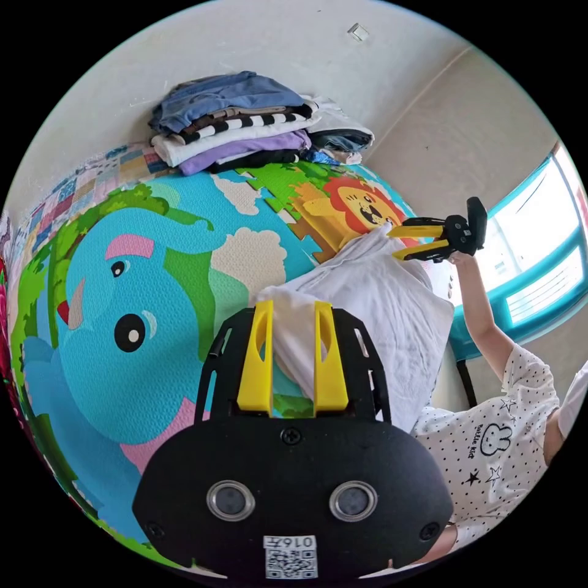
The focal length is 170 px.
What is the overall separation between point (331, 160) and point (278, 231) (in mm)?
467

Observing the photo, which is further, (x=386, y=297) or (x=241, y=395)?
(x=386, y=297)

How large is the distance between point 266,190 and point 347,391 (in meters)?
0.39

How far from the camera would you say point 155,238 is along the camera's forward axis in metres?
0.20

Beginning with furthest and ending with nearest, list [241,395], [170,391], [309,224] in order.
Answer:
1. [309,224]
2. [170,391]
3. [241,395]

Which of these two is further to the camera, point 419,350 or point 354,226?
point 354,226

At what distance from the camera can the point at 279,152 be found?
0.35 meters

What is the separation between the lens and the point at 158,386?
5.44 inches

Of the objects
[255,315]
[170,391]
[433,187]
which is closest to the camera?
[255,315]

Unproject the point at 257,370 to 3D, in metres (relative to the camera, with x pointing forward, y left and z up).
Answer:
(0.073, 0.018, -0.033)

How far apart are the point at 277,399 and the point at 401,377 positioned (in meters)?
0.21

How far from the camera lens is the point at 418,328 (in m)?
0.29

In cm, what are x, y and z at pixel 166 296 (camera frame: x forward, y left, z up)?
(17.9, 16.6, 0.4)

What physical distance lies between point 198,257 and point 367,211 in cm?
45.9

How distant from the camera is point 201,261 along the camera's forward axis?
215 millimetres

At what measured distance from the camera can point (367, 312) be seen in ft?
0.86

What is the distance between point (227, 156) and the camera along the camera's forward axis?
284 millimetres

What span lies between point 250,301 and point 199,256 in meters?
0.10

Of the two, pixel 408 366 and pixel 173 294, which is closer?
pixel 173 294

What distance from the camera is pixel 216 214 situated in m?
0.26

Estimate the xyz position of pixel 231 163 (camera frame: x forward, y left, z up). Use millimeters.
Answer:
(305, 152, 313)

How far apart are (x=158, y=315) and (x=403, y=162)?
6.039ft

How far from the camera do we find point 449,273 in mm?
555
